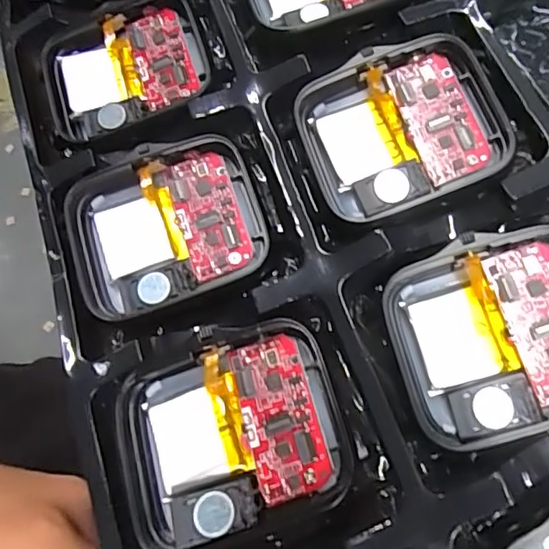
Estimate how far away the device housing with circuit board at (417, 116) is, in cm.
11.9
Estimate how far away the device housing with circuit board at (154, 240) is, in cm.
12.4
